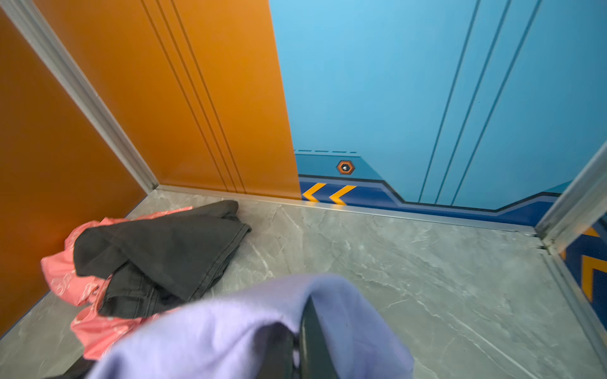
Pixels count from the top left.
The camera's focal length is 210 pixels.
What's the depth of pixel (48, 153) in this frame? Roughly is fine.
Around 572 mm.
In three-dimensional space, how far apart are pixel (261, 180) and pixel (412, 13)? Roughly is fine.
approx 512 mm
Is pixel (491, 347) nearer the camera than pixel (77, 228), or is it the reverse?
Pixel (491, 347).
Range to pixel (261, 180)? Roughly is fine.
It's roughly 677 mm from the lens.
Compared with pixel (407, 111), is pixel (412, 13) farther from the camera? Return a boolean.
False
Depth to pixel (424, 146), please. Roughly is fine.
Roughly 463 mm from the viewpoint.
how far away is pixel (424, 146) from pixel (48, 153)
Roughly is fine.
Just about 954 mm.
